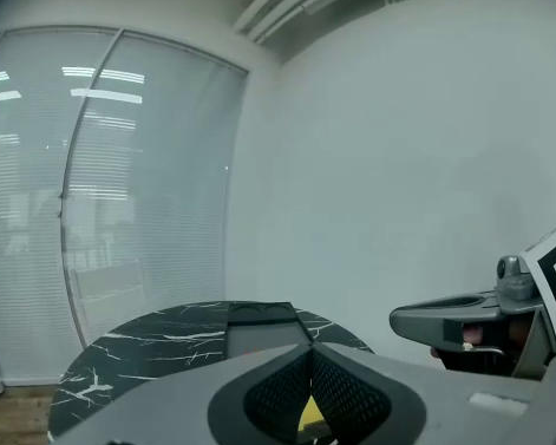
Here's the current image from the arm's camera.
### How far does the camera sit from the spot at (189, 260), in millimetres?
1230 mm

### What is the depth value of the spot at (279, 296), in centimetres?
123.4 cm

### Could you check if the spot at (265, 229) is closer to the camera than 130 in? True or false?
true

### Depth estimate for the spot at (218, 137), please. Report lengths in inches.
52.4 in

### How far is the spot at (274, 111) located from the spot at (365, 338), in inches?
71.1 in

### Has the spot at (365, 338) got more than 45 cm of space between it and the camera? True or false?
true

